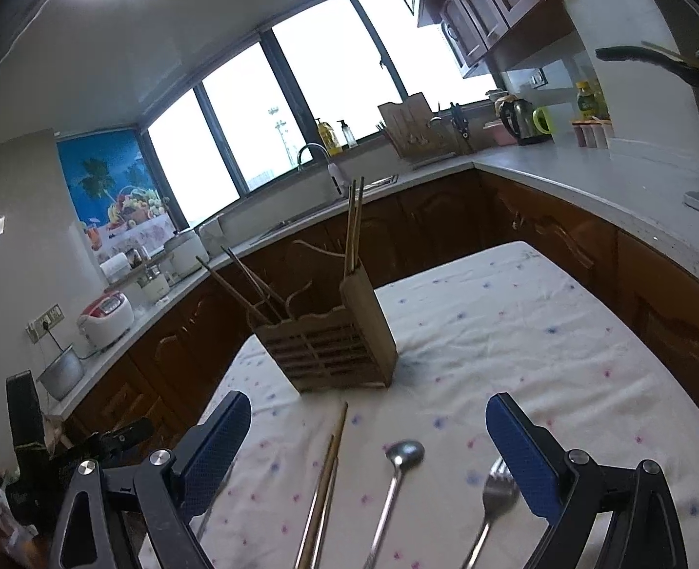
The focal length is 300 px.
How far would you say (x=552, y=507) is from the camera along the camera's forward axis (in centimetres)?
4.8

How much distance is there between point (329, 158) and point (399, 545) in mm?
1773

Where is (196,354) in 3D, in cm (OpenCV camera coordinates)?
(-74.3, 32.1, 128.8)

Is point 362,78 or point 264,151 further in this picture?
point 264,151

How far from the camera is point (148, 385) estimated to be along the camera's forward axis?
3.198ft

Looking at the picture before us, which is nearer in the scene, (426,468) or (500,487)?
(500,487)

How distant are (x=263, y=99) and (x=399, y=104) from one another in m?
1.010

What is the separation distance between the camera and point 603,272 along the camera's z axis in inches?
14.61

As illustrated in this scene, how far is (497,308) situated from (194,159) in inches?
95.88

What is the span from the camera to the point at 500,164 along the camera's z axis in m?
0.801

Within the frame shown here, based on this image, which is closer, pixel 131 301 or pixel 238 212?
pixel 131 301

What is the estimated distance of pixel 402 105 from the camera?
1433 mm

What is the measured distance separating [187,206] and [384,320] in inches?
95.50

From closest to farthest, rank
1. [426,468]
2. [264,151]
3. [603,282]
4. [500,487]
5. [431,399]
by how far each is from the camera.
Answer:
1. [500,487]
2. [426,468]
3. [431,399]
4. [603,282]
5. [264,151]

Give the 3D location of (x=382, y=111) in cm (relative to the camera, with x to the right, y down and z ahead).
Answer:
(17.3, -98.0, 149.1)

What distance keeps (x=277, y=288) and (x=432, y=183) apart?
1.009 meters

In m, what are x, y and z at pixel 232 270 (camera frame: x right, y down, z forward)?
(-0.629, -0.081, 1.539)

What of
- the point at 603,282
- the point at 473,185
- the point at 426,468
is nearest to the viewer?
the point at 426,468

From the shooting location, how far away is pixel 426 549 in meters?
0.153

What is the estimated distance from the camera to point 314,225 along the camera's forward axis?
1362mm

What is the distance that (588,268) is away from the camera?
42.8 centimetres

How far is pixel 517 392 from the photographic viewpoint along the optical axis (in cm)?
24.7

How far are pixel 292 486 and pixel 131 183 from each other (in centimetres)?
249.5
